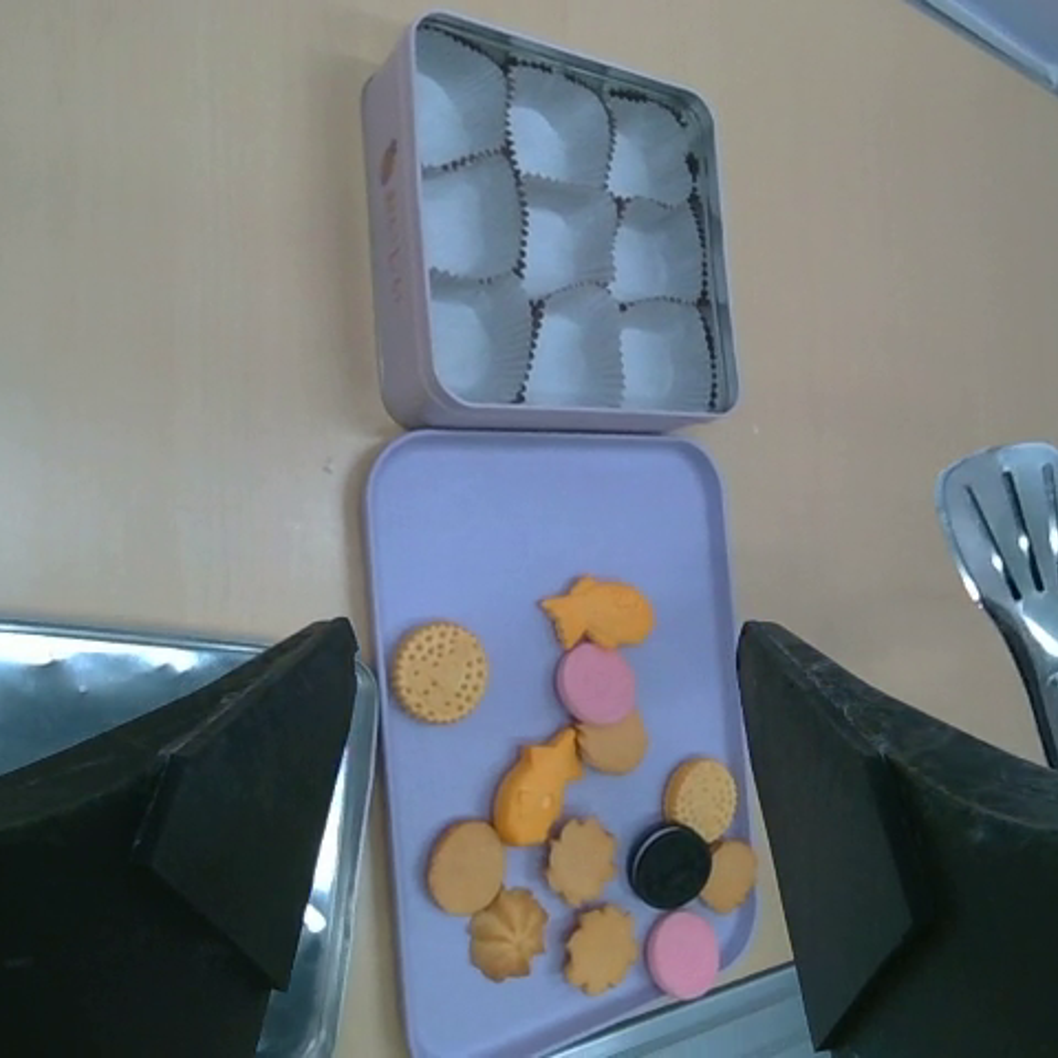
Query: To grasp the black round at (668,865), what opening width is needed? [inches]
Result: 1.8 in
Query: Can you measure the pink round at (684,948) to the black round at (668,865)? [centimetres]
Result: 5.0 cm
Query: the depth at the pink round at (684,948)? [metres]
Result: 0.469 m
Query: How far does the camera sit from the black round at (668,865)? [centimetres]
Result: 46.3 cm
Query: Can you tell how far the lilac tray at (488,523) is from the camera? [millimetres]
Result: 442 mm
